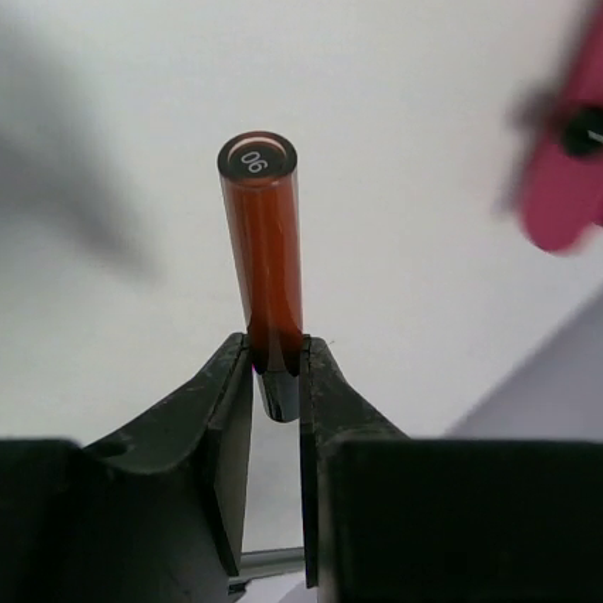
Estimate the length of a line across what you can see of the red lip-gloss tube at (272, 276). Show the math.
Actual size ≈ 1.3 cm
Edge pixels: (238, 278), (300, 276)
Size in pixels = √((300 - 238)² + (278 - 276)²) = 62 px
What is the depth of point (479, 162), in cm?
32.1
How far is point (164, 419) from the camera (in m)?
0.09
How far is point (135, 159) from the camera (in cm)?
18.8
